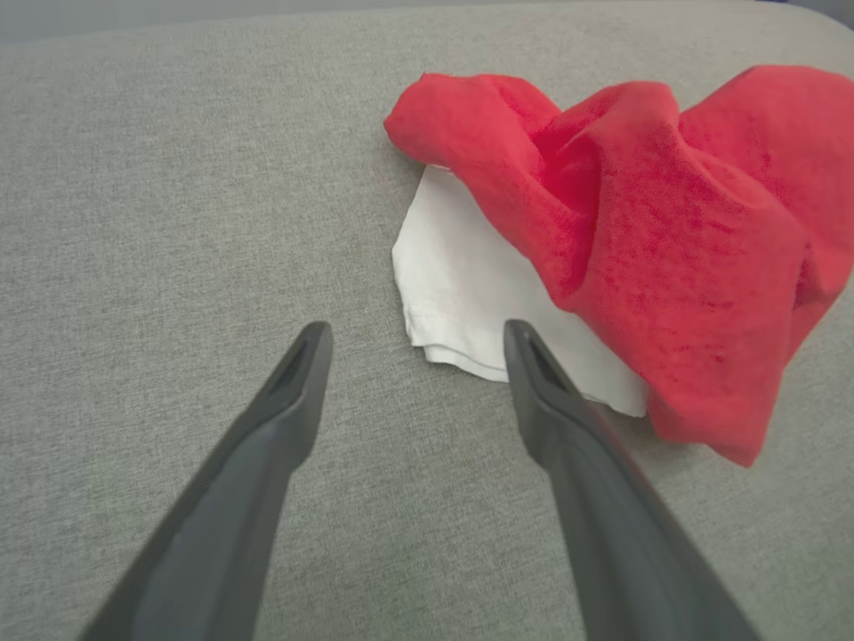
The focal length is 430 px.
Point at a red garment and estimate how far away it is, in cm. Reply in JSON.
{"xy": [661, 231], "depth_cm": 13.4}
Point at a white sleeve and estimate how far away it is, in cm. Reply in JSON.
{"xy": [457, 285], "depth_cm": 20.7}
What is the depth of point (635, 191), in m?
0.137
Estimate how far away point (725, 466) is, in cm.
18.9
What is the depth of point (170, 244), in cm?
20.1
